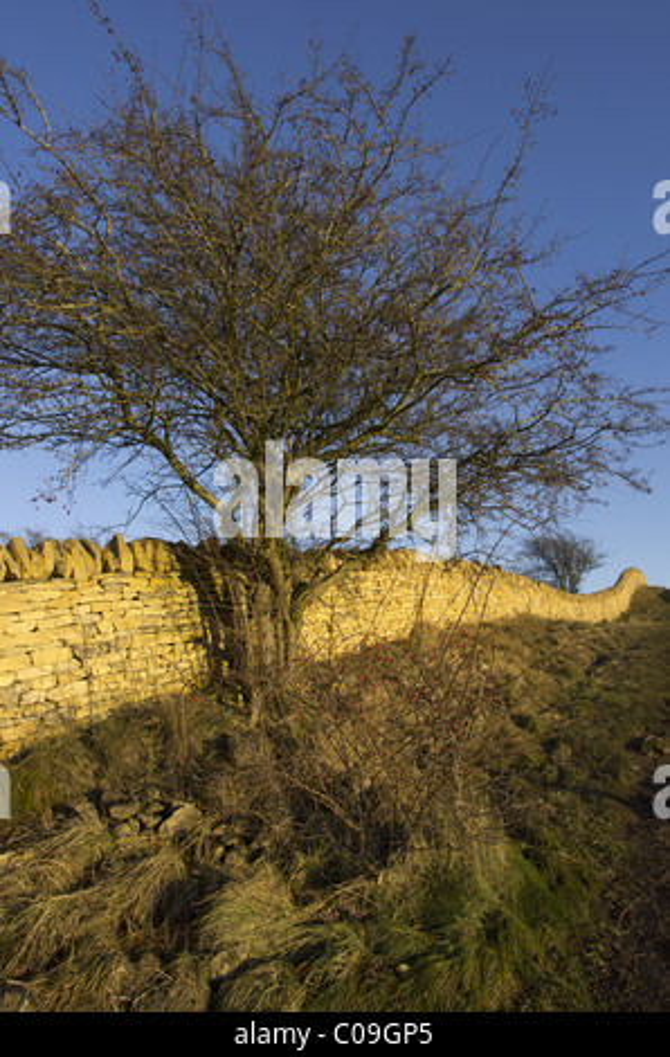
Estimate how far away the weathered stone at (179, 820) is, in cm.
465.8
